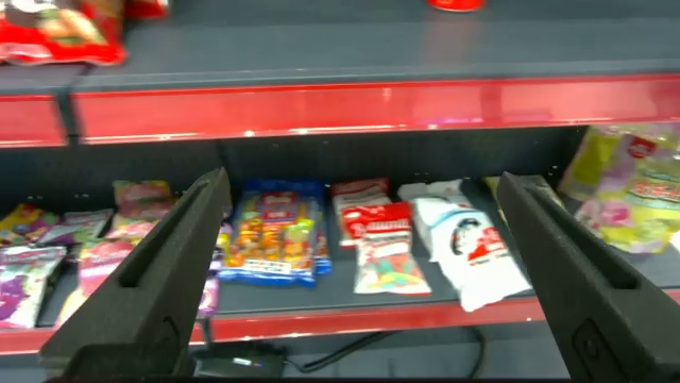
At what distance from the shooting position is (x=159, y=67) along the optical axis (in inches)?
11.19

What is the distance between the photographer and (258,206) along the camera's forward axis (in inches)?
25.13

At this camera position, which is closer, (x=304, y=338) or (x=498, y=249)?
(x=498, y=249)

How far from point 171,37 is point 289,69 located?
5.83 inches

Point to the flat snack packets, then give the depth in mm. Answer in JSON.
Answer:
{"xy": [371, 245], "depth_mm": 592}

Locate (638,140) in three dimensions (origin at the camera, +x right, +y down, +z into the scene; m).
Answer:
(0.492, -0.096, 0.576)

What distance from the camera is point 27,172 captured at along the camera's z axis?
2.184ft

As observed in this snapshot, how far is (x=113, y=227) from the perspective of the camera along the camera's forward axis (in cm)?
67.0

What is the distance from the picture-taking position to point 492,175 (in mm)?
737

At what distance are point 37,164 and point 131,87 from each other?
0.568 metres

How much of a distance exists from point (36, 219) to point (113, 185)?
5.74 inches

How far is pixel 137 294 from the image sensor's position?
7.6 centimetres

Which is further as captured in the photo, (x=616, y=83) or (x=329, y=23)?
(x=329, y=23)

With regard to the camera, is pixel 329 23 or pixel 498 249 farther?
pixel 498 249

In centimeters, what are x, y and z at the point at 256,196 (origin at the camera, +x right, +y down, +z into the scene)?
(-15.5, -0.4, 65.6)

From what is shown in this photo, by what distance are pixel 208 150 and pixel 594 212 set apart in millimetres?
712

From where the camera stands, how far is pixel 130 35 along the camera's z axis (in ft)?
1.129

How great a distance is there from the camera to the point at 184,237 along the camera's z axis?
0.094 metres
